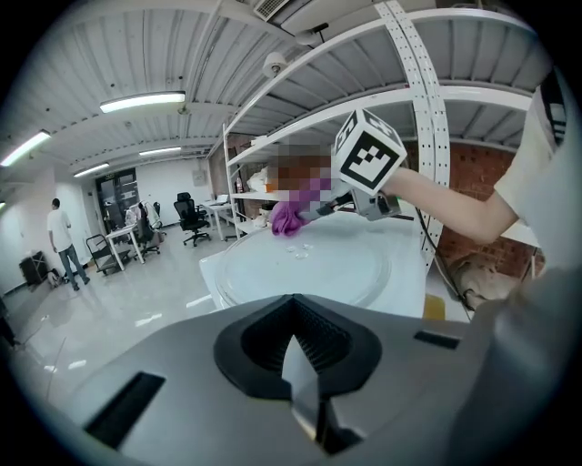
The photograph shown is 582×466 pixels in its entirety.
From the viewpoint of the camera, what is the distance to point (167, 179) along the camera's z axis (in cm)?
399.7

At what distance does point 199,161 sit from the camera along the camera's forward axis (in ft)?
15.399

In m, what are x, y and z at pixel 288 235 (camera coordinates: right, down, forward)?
(-0.005, 0.013, 0.264)

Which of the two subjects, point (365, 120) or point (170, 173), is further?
point (170, 173)

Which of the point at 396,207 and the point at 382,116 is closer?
the point at 396,207

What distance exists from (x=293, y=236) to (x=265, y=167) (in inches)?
61.73

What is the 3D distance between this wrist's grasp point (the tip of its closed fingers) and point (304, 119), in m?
0.820

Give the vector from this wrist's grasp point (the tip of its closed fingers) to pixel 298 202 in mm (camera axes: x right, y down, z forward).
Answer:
(6, -101, 137)

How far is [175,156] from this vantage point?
3.819 m

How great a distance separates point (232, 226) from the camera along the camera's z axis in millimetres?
3800

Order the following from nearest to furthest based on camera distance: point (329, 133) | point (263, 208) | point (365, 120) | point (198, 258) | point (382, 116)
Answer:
point (365, 120) < point (382, 116) < point (329, 133) < point (263, 208) < point (198, 258)

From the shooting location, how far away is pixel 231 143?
2952mm

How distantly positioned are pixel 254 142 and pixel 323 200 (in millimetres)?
1104

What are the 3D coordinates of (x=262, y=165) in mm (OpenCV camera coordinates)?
(-461, -1021, 2064)

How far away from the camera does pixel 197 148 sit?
3907 millimetres

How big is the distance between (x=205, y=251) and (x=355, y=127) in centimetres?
299.7

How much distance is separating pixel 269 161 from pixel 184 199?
2.416m

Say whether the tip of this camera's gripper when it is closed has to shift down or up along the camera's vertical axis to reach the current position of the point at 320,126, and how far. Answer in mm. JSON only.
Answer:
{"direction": "up", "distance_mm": 667}

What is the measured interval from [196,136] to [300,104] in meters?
4.049

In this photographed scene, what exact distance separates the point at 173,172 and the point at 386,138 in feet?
21.055

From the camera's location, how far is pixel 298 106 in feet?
3.495

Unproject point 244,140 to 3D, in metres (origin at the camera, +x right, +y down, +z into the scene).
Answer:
(-0.980, -1.844, 2.501)

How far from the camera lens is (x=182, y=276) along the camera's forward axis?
1743 millimetres

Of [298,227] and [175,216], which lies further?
[175,216]

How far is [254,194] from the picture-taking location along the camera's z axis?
4.031 ft

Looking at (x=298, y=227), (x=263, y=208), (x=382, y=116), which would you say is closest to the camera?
(x=298, y=227)

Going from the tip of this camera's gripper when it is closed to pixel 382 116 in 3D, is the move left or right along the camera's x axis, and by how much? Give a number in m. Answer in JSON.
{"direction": "right", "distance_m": 0.454}
